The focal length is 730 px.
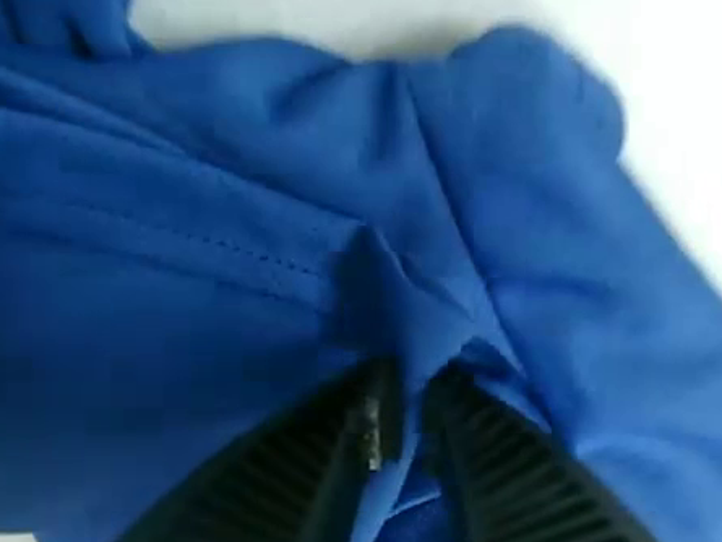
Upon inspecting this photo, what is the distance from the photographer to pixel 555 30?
0.131 metres

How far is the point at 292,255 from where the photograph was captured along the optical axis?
0.137 m

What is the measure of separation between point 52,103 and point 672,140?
0.111 meters

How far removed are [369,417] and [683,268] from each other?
0.064 metres

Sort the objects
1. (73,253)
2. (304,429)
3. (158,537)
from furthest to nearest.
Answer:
(73,253), (304,429), (158,537)

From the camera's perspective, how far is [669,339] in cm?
13.0

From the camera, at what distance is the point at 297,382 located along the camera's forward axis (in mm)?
142

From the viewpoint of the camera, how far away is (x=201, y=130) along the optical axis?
0.133m

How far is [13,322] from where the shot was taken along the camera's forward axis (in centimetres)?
13.8

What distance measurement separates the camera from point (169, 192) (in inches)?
5.30

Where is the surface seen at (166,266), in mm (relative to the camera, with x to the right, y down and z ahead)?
(-36, -1, 140)

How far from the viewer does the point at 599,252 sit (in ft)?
0.421

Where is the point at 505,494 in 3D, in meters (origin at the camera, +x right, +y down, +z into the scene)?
(0.019, 0.030, 0.096)

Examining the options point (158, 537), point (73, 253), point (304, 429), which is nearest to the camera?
point (158, 537)

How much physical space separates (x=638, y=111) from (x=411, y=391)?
6.7 centimetres

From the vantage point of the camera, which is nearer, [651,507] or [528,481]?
[528,481]

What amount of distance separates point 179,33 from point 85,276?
4.7 cm

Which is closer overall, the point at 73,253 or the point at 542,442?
the point at 542,442

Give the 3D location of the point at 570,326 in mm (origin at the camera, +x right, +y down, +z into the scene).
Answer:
(39, 10, 132)

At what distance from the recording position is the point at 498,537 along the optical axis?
3.47 inches

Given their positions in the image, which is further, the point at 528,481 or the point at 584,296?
the point at 584,296

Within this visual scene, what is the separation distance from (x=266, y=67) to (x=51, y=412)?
7.4 centimetres

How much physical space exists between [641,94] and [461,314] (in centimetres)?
5.3
